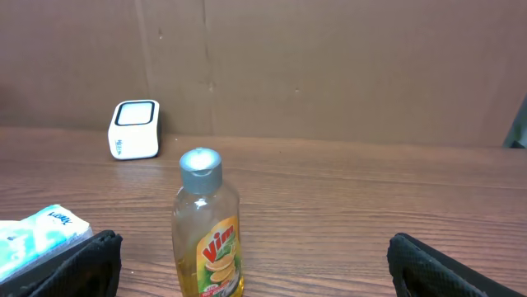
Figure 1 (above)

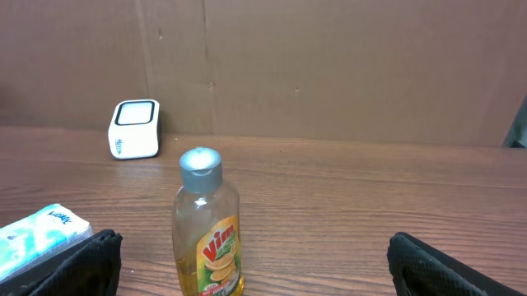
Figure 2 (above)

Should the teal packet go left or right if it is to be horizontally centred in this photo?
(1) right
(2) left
1
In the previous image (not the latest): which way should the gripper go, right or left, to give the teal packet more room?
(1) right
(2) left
1
